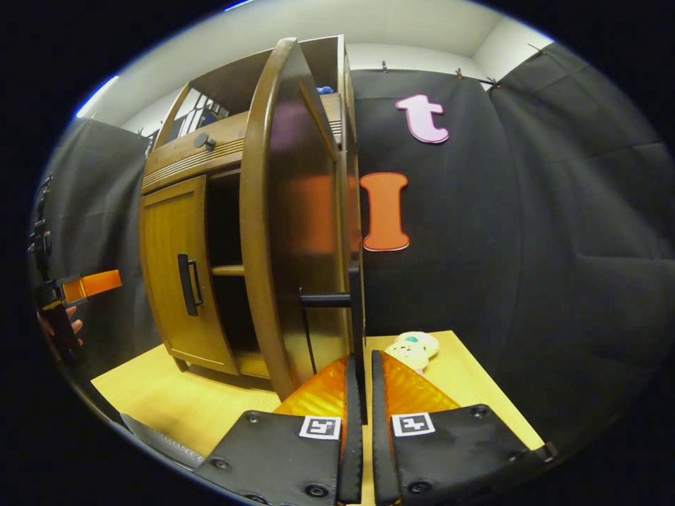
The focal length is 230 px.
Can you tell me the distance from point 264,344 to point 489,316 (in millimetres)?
977

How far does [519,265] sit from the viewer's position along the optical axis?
704 millimetres

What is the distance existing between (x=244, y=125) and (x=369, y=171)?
53.6cm

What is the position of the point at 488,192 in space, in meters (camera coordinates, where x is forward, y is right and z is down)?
(0.737, 0.606, -0.289)

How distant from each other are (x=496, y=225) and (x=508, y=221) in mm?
67

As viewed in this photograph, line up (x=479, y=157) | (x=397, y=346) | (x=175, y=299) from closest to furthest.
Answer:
1. (x=175, y=299)
2. (x=397, y=346)
3. (x=479, y=157)

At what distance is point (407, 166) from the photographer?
792 millimetres

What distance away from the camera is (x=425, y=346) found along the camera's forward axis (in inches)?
23.20

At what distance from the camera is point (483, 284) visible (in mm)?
769

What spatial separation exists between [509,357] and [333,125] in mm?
1140

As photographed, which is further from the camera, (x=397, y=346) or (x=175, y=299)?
(x=397, y=346)

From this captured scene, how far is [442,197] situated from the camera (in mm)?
782

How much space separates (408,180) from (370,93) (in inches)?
20.91

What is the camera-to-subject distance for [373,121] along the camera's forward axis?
78.8 cm

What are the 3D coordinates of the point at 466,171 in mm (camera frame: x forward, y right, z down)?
(751, 515, -385)

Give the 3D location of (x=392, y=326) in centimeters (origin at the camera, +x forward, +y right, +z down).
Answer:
(86.5, 22.5, 34.6)

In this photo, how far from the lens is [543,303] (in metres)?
0.572

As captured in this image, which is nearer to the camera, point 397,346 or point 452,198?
point 397,346

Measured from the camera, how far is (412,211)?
2.651ft

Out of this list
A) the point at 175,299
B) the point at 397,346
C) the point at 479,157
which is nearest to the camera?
the point at 175,299

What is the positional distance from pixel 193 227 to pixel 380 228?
24.83 inches

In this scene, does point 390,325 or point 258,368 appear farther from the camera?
point 390,325

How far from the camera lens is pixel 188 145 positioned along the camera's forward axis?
1.385 feet
